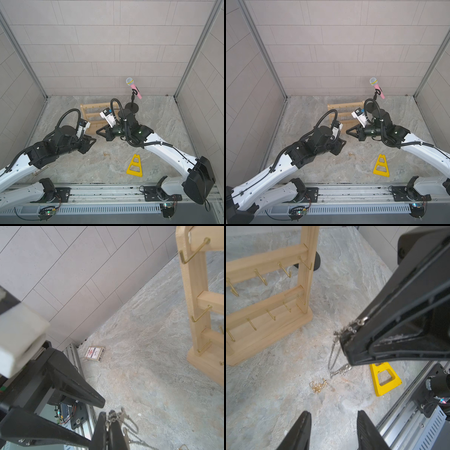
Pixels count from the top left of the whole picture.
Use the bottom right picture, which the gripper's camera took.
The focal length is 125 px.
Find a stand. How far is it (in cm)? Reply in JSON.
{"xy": [241, 265], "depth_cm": 17.4}
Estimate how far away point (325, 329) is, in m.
0.38
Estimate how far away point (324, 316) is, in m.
0.40
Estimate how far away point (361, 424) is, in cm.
7.8
